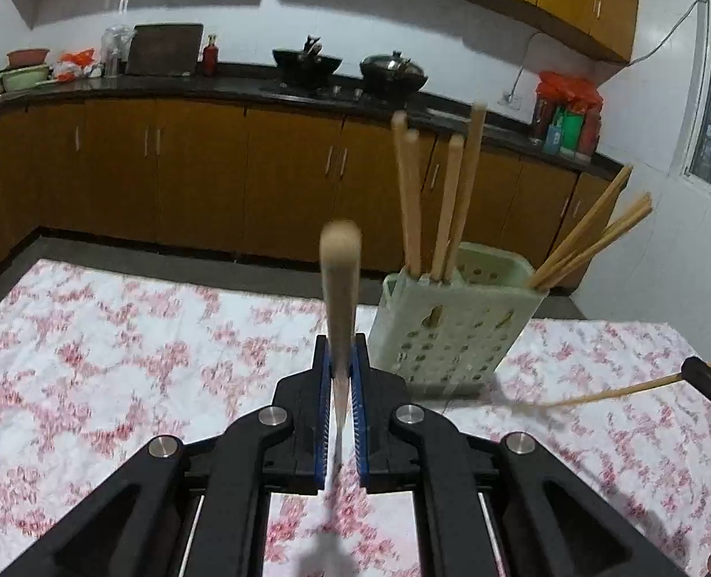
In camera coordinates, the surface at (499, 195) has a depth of 149cm.
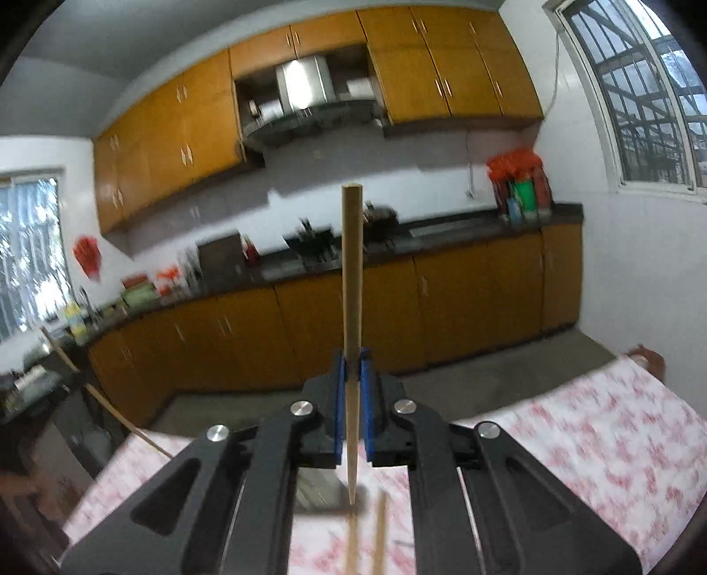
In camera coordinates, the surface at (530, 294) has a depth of 137cm.
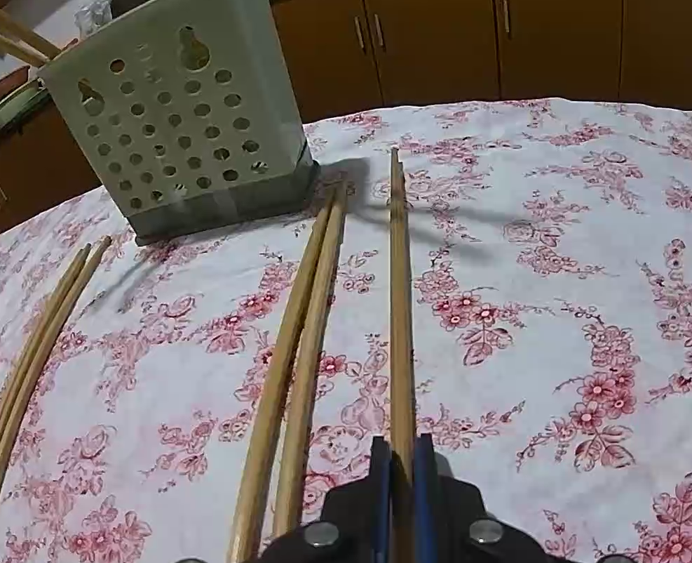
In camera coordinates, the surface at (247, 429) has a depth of 15cm.
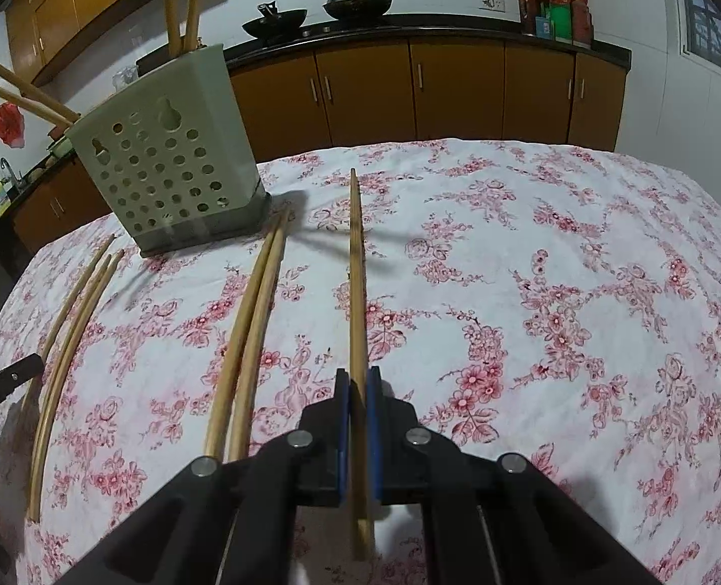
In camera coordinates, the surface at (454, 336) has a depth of 14cm.
